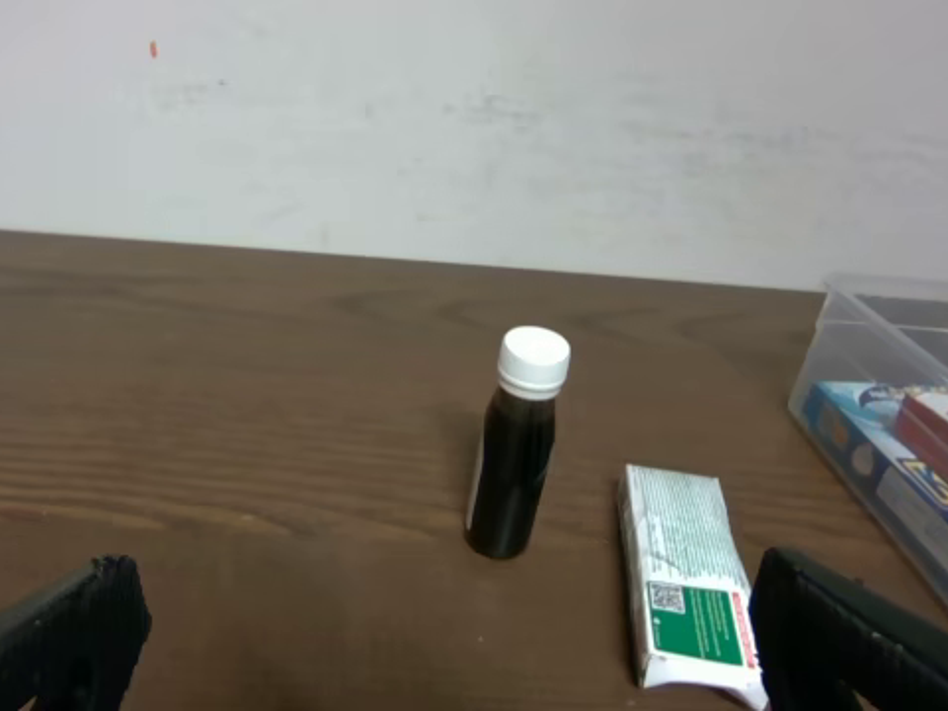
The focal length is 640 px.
Which vertical rule-of-thirds line is the container at <887, 338> farther from: left or right? Return JSON.
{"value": "left"}
Of the two upright gridlines in a rule-of-thirds overlay, which one, left or right, is closer to the container at <887, 338>? Return JSON.
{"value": "right"}
